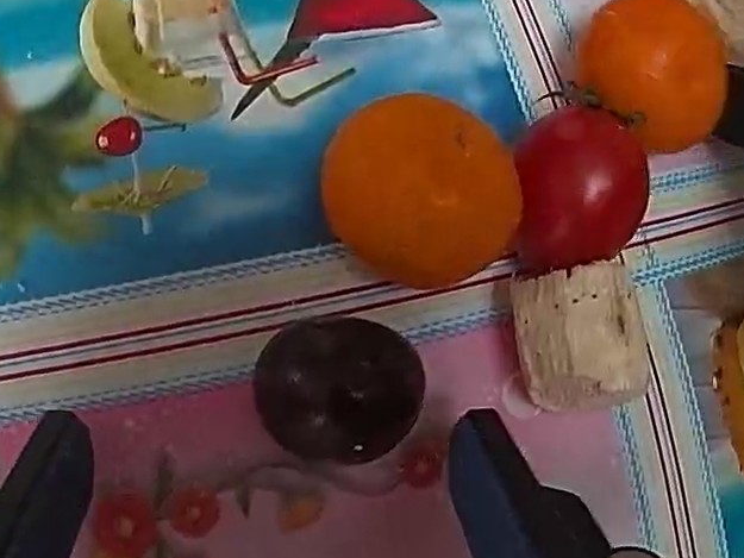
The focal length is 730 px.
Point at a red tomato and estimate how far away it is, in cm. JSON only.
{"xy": [579, 158], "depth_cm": 12.4}
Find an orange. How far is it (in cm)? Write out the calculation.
Pixel: (420, 190)
Endpoints: (348, 117), (492, 261)
Size in pixels = √((492 − 348)² + (261 − 117)²) = 204 px
Actual size ≈ 3.5 cm
Distance from the camera = focal length × actual size / size in pixels = 730 × 3.5 / 204 = 12.5 cm
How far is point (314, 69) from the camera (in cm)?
15.3
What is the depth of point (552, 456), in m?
0.13
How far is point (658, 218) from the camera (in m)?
0.15
